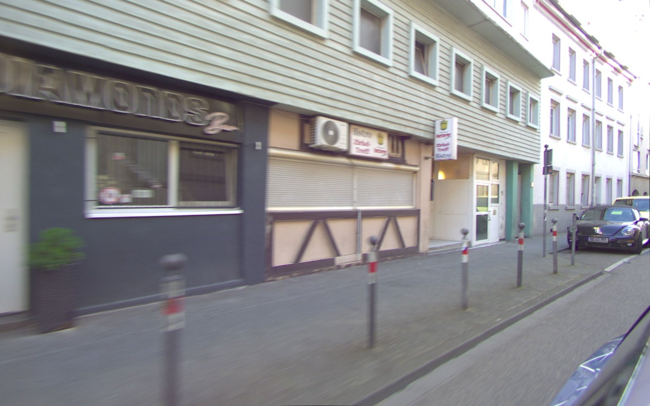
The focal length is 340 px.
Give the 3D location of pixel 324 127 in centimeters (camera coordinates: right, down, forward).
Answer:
(8, -127, 616)

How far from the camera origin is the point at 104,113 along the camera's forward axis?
13.2 ft

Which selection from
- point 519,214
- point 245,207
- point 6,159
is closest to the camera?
point 6,159

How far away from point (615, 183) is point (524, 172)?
1205 centimetres

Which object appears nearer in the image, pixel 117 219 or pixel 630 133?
pixel 117 219

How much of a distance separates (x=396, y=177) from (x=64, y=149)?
21.3 ft

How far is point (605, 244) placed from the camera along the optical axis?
33.9 ft

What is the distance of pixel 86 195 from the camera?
4.03m

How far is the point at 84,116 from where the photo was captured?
398 cm

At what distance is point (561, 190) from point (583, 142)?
3838mm

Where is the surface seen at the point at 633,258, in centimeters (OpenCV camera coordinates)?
(842, 153, 904)

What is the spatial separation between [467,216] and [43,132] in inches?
431

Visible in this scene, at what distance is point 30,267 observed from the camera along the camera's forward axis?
348cm

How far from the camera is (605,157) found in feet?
64.3

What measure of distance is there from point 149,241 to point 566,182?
18385 millimetres

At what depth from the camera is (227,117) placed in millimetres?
5165

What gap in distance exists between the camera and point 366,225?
293 inches

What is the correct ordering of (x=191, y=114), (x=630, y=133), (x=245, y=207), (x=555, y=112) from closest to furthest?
1. (x=191, y=114)
2. (x=245, y=207)
3. (x=555, y=112)
4. (x=630, y=133)

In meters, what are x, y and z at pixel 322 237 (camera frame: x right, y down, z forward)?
(0.03, 0.72, 6.58)

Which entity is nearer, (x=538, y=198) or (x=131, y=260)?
(x=131, y=260)

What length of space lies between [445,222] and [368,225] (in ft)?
16.8

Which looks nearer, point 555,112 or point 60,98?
point 60,98

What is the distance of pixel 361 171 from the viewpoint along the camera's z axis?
24.3ft
